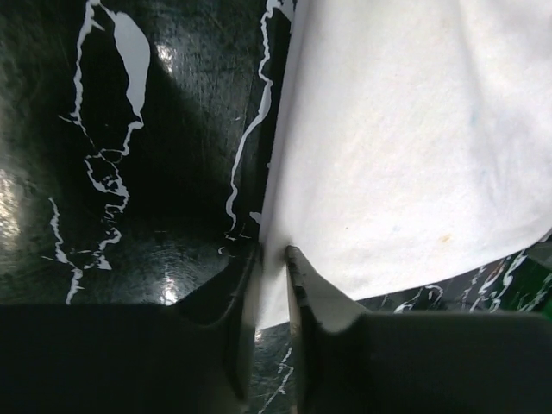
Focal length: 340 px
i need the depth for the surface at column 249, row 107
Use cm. 11.8
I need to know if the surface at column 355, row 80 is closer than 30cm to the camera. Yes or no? Yes
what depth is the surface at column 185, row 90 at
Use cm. 10.4
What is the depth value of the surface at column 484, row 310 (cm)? 37.3
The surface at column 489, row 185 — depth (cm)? 18.4
